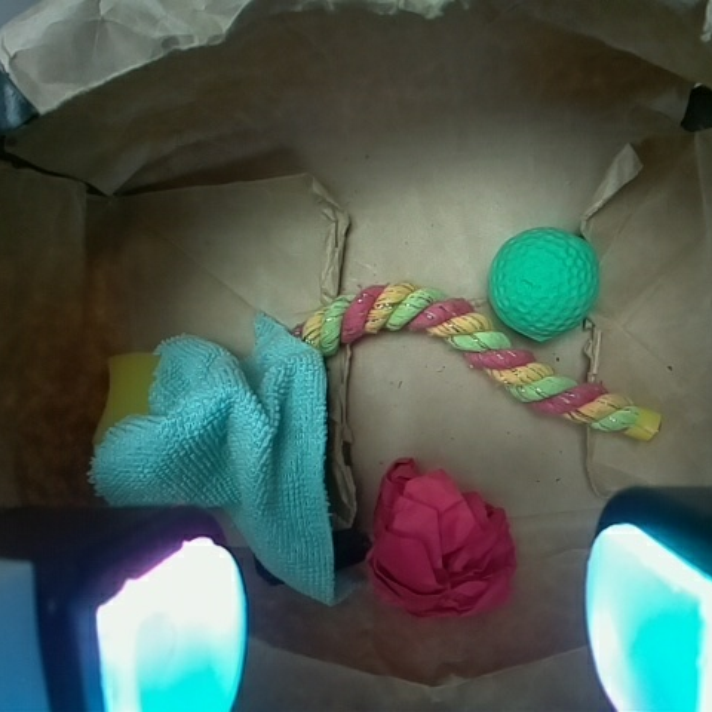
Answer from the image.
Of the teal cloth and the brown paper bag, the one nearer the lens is the teal cloth.
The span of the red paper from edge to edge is 5.6 centimeters.
